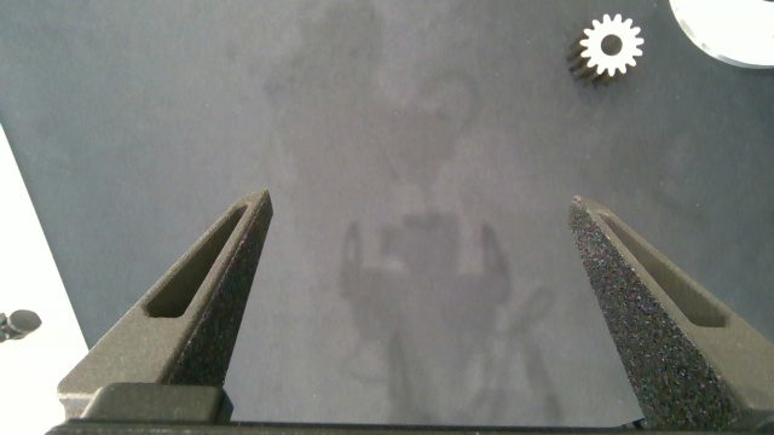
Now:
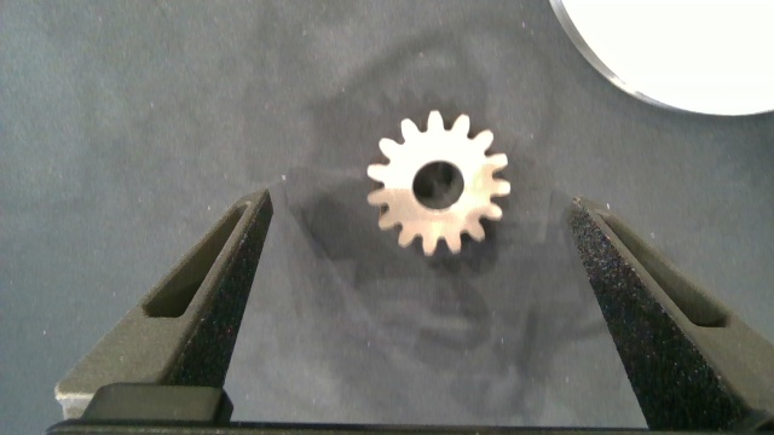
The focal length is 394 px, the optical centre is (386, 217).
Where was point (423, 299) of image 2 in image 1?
[574, 121]
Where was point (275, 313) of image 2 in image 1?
[498, 107]
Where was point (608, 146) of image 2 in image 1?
[683, 70]
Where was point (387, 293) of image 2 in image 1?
[557, 112]
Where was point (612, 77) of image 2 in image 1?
[694, 38]
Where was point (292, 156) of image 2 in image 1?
[535, 34]
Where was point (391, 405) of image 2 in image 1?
[538, 178]
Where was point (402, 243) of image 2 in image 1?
[588, 65]
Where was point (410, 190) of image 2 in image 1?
[599, 47]
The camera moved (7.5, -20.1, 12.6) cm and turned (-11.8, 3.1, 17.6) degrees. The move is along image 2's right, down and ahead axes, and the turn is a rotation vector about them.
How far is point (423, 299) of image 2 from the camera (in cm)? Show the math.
In image 1: (574, 121)
Lens distortion: small
Corrected for the turn = (574, 121) rotated by (11.8, -3.1, -17.6) degrees = (511, -21)
Parallax in y = -21 - 299 = -320 px
Pixels from centre = -21 - 217 = -238 px
Depth = (focal length × move down - pixels from centre × move ahead) / parallax = (394 × (-20.1) - (-238) × 12.6) / (-320) = (-7919.4 - (-2998.8)) / (-320) = -4920.6 / (-320) = 15.4 cm
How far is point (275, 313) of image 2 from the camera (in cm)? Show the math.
In image 1: (498, 107)
Lens distortion: small
Corrected for the turn = (498, 107) rotated by (11.8, -3.1, -17.6) degrees = (430, -13)
Parallax in y = -13 - 313 = -326 px
Pixels from centre = -13 - 217 = -230 px
Depth = (focal length × move down - pixels from centre × move ahead) / parallax = (394 × (-20.1) - (-230) × 12.6) / (-326) = (-7919.4 - (-2898)) / (-326) = -5021.4 / (-326) = 15.4 cm
